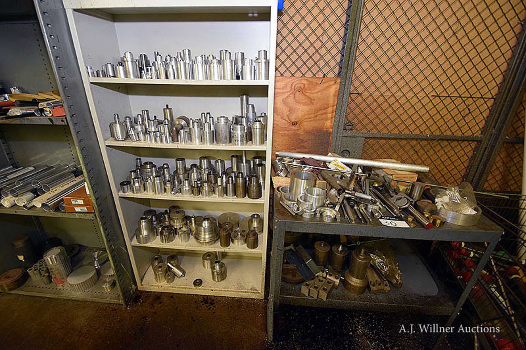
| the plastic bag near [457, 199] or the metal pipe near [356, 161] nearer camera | The plastic bag. |
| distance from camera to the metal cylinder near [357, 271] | 1.31 meters. |
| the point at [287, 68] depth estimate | 1.46 meters. |
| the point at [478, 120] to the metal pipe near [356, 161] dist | 0.75 meters. |
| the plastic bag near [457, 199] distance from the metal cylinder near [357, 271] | 0.54 meters. |
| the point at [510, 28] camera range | 1.32 meters. |
